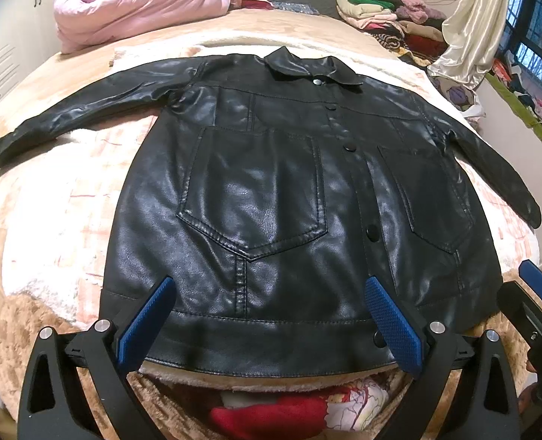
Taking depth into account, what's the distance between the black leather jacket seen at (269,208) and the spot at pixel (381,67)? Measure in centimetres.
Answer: 71.6 cm
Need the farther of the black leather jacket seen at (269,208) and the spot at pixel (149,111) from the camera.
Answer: The spot at pixel (149,111)
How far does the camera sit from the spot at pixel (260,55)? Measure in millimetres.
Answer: 451 mm
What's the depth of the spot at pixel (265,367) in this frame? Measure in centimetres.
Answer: 13.3 cm
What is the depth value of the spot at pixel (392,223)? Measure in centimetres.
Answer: 21.1 cm
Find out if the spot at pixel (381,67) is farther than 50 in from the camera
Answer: No
